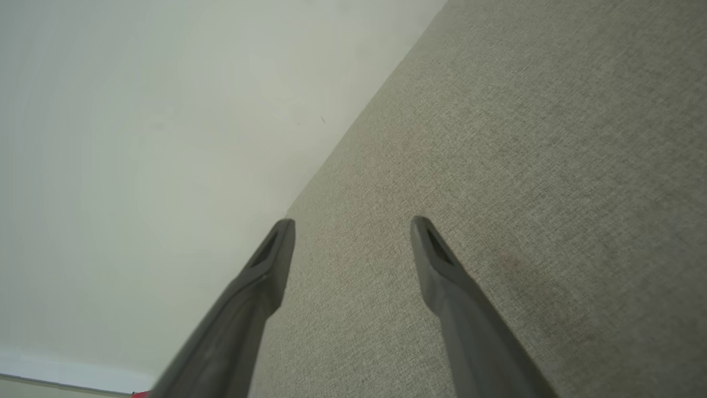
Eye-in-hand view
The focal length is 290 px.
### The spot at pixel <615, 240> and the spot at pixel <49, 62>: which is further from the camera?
The spot at pixel <49, 62>

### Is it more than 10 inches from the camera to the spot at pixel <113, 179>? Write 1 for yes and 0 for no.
1

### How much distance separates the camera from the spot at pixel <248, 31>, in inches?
18.1 inches

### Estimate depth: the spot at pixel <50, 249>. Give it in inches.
25.8 inches

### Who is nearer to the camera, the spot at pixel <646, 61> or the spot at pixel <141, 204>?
The spot at pixel <646, 61>

